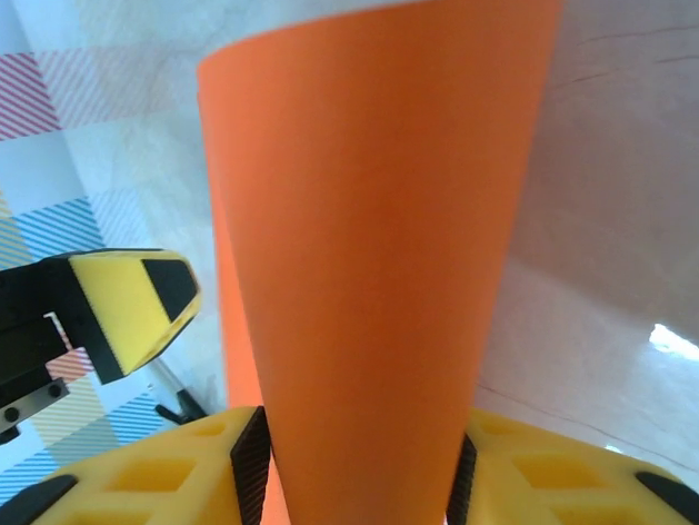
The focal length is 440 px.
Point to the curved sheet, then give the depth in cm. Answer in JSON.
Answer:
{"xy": [372, 250], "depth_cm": 5.6}

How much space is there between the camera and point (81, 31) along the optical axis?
0.982 ft

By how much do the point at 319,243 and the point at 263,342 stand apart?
2.2 centimetres

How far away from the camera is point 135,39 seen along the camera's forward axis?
0.778ft

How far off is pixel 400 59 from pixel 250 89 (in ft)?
0.062

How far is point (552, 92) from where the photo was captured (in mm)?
91

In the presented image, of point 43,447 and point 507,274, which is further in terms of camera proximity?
point 43,447

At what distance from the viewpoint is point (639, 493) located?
58 millimetres

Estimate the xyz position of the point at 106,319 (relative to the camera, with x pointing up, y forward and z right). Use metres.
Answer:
(-0.025, 0.189, -0.107)

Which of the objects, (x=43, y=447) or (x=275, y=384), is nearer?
(x=275, y=384)

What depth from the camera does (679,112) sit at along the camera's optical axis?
0.077 metres

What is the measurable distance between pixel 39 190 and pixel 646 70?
623mm

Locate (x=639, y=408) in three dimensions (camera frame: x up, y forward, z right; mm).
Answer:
(-35, 104, 70)

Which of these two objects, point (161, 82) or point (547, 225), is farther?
point (161, 82)

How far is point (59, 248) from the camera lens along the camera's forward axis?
1.833 feet

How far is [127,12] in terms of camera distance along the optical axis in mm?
232

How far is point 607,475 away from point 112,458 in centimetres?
7.5

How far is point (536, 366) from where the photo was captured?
4.81 inches
